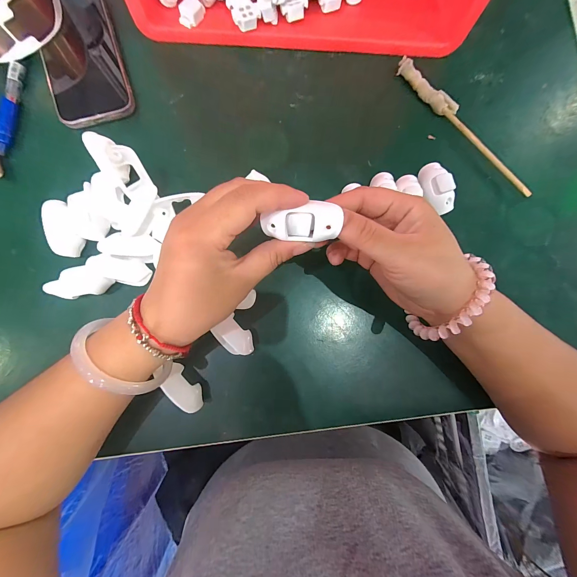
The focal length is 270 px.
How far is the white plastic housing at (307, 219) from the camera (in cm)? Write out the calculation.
Opposite edges: (259, 221), (343, 221)
True span: about 5.4 cm
Apparent span = 343 - 259 = 84 px
Depth = focal length * true span / apparent span = 270 * 5.4 / 84 = 17.4 cm
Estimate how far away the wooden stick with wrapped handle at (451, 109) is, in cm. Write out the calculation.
Opposite edges: (398, 64), (531, 192)
True span: about 20.0 cm
Apparent span = sqrt((531 - 398)^2 + (192 - 64)^2) = 185 px
Depth = focal length * true span / apparent span = 270 * 20.0 / 185 = 29.2 cm
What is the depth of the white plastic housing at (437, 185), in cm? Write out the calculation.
Opposite edges: (429, 163), (447, 213)
True span: about 5.4 cm
Apparent span = sqrt((447 - 429)^2 + (213 - 163)^2) = 53 px
Depth = focal length * true span / apparent span = 270 * 5.4 / 53 = 27.5 cm
